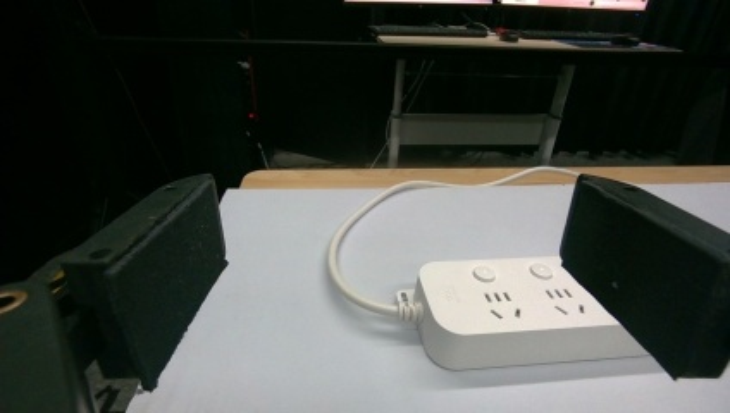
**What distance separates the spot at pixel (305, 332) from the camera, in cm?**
25.1 centimetres

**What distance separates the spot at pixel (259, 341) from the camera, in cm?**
24.3 centimetres

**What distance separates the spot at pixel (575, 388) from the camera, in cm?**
21.9 centimetres

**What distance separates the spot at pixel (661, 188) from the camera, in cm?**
47.6 centimetres

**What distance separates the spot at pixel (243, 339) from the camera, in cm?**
24.3 centimetres

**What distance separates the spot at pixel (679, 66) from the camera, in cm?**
117.6 centimetres

